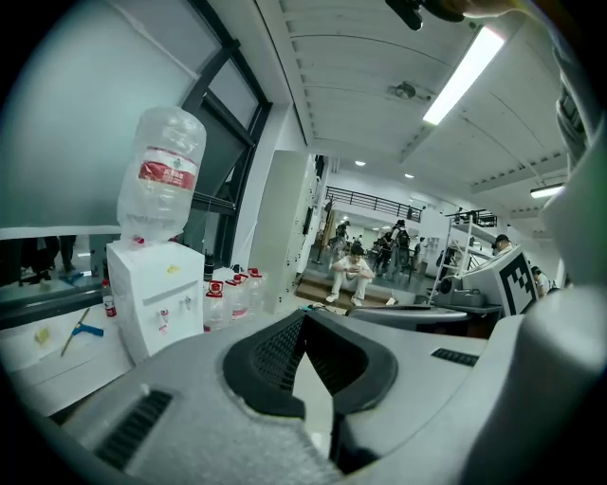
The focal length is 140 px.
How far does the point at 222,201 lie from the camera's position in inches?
52.06

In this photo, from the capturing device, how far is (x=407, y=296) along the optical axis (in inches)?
91.46

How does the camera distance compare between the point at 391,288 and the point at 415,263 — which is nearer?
the point at 391,288

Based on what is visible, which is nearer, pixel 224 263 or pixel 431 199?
pixel 224 263

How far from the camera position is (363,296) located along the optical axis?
192.6 centimetres

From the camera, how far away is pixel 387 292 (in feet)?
7.845

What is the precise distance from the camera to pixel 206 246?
5.498ft

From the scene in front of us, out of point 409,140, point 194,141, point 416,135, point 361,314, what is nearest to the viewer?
point 361,314

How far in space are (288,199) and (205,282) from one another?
1143 millimetres

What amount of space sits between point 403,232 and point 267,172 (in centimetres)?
365.8

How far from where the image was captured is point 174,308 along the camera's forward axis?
1.351 feet

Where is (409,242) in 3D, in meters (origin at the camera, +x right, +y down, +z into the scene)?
(2.865, 0.122, 3.308)

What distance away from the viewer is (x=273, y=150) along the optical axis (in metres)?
1.493

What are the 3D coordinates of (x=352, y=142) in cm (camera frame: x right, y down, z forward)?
(98.6, -187.0, 240.8)

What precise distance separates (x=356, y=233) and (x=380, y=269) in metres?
2.130

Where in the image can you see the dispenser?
[156,296]

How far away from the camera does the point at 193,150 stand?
0.368 metres

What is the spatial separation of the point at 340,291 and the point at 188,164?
7.966 feet
